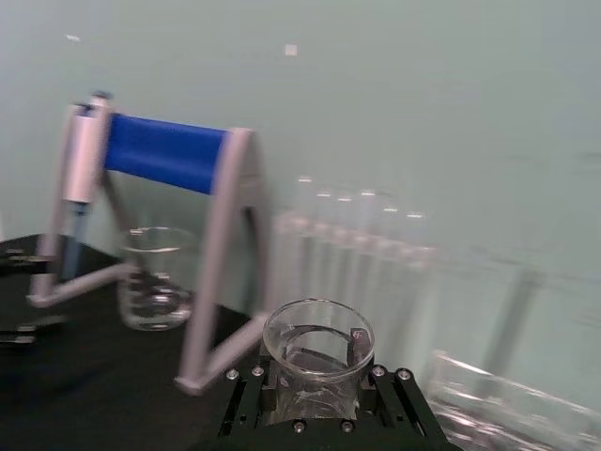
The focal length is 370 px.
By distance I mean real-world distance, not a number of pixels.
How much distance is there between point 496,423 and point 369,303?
0.564ft

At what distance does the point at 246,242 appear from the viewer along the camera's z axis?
0.517 metres

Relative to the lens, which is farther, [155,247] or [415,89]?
[155,247]

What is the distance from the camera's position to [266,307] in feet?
1.645

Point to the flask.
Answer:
(317, 342)

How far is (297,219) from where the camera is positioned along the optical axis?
399 mm

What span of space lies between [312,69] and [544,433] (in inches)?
17.31

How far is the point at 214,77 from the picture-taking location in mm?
479

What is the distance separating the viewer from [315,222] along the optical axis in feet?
1.284

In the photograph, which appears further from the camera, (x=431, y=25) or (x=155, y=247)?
(x=155, y=247)

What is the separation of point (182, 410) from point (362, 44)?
0.414m

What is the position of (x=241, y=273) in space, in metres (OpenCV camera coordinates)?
(-0.082, 0.070, 0.537)

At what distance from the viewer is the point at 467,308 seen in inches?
15.09

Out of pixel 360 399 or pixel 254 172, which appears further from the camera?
pixel 254 172

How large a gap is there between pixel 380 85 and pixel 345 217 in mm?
140

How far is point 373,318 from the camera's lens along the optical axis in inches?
17.27

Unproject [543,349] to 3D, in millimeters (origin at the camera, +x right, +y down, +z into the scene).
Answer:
(237, 120, 354)

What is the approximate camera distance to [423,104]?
0.358 meters
